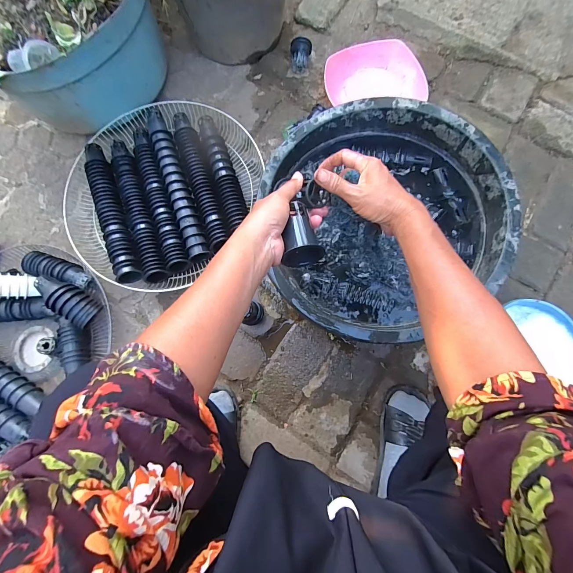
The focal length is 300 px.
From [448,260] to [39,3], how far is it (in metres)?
0.833

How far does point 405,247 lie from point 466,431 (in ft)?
0.589

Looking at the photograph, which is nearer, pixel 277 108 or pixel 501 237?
pixel 501 237

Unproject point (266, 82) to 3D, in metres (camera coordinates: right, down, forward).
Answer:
(-0.050, -0.524, 0.759)

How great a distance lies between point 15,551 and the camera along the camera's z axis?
0.138 metres

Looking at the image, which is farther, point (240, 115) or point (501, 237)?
point (240, 115)

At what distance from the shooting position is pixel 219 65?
76.8 centimetres

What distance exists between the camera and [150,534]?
0.169 metres

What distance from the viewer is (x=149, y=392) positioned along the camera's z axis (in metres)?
0.209

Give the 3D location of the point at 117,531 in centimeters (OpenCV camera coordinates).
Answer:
(-8.7, 12.6, 15.2)

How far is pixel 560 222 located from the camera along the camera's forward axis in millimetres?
666

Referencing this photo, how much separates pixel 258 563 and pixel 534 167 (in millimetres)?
888

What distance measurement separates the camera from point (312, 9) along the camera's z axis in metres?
0.791

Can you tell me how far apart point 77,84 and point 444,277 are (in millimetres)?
729

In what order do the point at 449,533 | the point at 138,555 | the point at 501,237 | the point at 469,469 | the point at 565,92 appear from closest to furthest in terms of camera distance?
the point at 138,555
the point at 469,469
the point at 449,533
the point at 501,237
the point at 565,92

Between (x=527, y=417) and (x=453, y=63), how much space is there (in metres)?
0.883

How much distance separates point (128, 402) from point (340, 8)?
1.045m

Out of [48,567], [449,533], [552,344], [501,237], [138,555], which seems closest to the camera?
[48,567]

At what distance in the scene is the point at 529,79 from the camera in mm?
714

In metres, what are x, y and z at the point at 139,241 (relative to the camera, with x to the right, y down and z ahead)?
(-0.305, -0.094, 0.614)

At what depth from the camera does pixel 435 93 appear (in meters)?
0.732

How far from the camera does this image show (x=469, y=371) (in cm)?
25.1

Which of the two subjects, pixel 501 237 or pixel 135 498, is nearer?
pixel 135 498
